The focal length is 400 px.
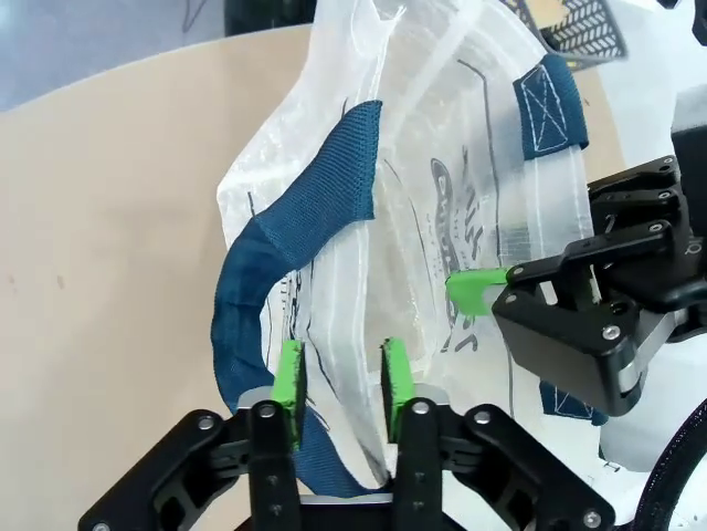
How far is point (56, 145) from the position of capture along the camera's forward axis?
30.4 cm

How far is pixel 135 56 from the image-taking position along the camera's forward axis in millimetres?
1063

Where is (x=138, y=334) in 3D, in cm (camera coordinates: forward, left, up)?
(34.5, 20.7, -6.1)

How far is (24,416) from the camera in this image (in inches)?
11.83

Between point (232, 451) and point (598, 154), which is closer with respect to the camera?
point (232, 451)

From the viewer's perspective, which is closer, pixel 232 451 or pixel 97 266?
pixel 232 451

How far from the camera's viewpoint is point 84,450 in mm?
325

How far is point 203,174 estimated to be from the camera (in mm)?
359

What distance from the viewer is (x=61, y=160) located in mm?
308

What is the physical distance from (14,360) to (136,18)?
1.290 m

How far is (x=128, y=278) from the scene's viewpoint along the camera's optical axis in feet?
1.114

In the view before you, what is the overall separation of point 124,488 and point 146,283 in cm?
31.0

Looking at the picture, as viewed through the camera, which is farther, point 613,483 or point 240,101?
point 613,483

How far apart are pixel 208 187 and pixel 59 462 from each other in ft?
1.124

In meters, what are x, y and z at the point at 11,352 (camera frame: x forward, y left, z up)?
(0.296, 0.350, -0.083)

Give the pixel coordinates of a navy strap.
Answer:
(288,245)

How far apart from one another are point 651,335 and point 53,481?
1.712ft

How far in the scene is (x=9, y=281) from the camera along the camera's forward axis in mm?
294
